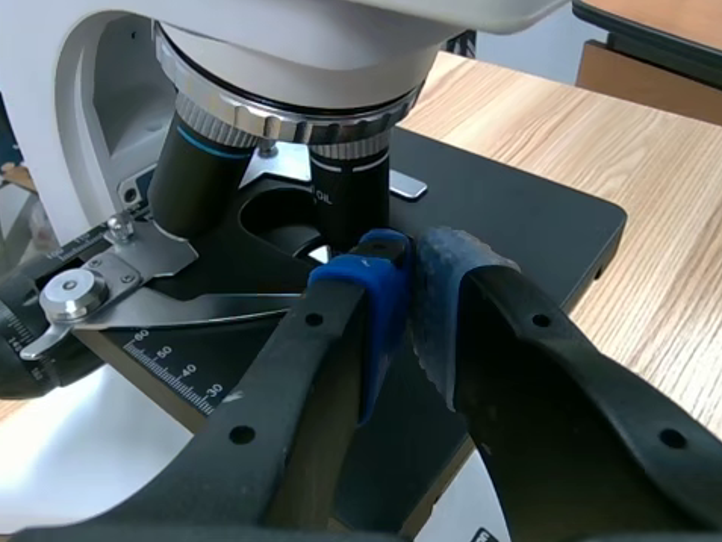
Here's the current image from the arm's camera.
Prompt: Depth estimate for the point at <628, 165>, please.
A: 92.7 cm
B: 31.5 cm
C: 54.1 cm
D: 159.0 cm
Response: C: 54.1 cm

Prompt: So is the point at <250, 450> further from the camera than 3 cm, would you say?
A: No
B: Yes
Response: B: Yes

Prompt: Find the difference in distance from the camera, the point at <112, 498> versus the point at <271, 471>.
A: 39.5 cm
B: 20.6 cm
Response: B: 20.6 cm

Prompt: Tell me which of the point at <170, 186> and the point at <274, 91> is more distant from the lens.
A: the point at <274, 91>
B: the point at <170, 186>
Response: B: the point at <170, 186>

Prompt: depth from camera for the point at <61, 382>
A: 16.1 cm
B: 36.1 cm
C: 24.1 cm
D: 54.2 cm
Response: C: 24.1 cm

